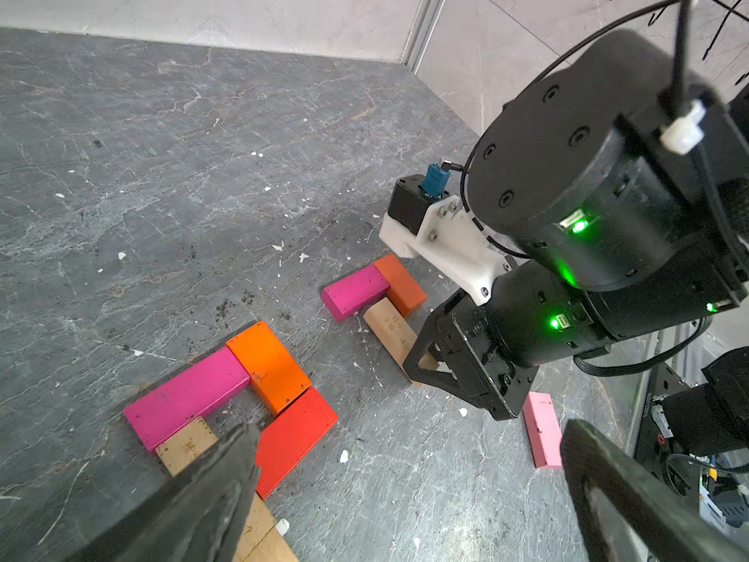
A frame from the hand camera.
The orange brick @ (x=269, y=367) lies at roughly 21.8 centimetres from the camera.
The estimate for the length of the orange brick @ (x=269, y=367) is 5.8 centimetres.
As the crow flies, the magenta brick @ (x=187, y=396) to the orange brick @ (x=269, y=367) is 4.8 centimetres.
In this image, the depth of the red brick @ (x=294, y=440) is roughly 19.9 centimetres.
